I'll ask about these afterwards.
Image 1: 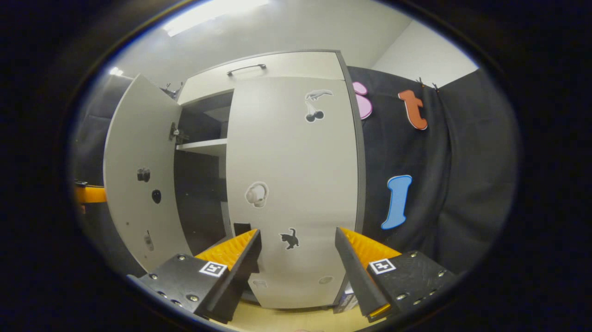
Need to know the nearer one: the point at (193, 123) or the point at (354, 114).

The point at (354, 114)

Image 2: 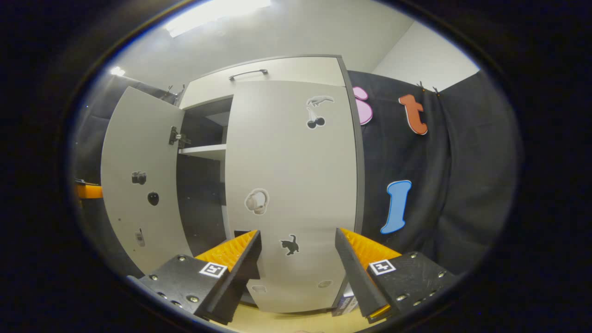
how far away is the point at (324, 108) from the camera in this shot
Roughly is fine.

265 mm

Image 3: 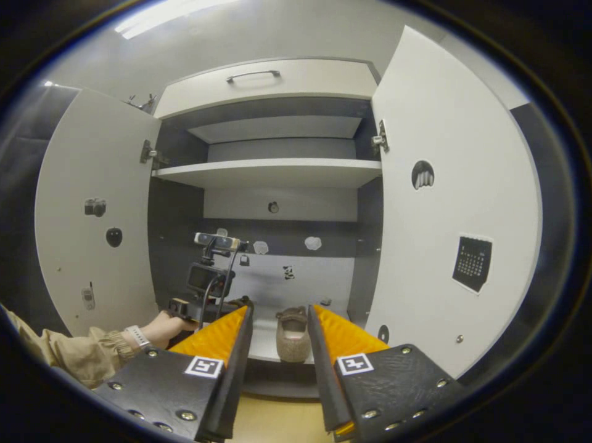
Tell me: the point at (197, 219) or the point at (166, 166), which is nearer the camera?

The point at (166, 166)

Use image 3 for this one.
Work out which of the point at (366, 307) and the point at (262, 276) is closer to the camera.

The point at (366, 307)

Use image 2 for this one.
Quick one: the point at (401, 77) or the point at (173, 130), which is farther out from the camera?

The point at (401, 77)

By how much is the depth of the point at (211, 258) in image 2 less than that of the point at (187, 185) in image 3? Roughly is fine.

423 mm

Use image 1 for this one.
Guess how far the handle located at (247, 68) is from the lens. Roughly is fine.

312 mm

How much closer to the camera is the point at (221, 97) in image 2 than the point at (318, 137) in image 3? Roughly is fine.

228 mm

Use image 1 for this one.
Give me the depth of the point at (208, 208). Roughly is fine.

501 mm

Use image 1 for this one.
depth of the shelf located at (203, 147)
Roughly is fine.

368 mm

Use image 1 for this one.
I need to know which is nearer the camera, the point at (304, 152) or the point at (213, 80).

The point at (304, 152)

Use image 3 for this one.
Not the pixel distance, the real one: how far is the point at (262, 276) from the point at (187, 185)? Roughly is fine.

386 mm

